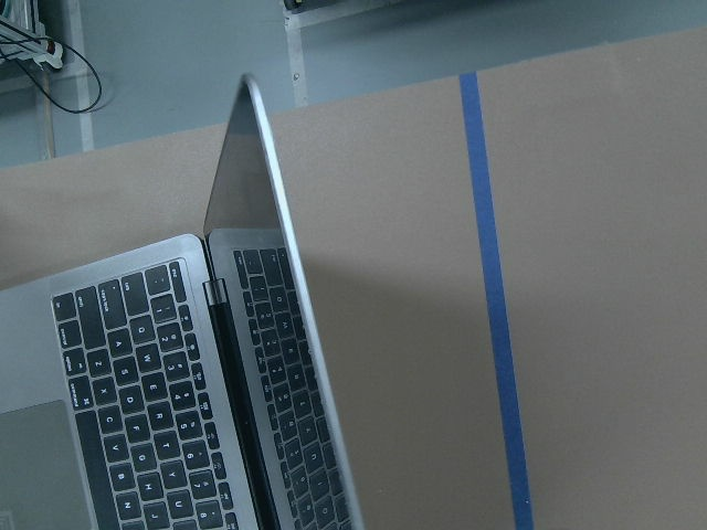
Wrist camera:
Check whether the distance from the camera to the point at [91, 304] exceeds 50 cm. Answer yes or no.
No

How far apart, point to point, are the point at [632, 383] and the point at [236, 142]?
Around 24.3 cm.

Estimate how far from the lens the point at [470, 509] is.
Its depth is about 29.8 cm.

Which is farther out, the point at [236, 142] or the point at [625, 80]?
The point at [625, 80] is deeper.

depth from camera for the point at [436, 415]
Looks like 30.3 cm.

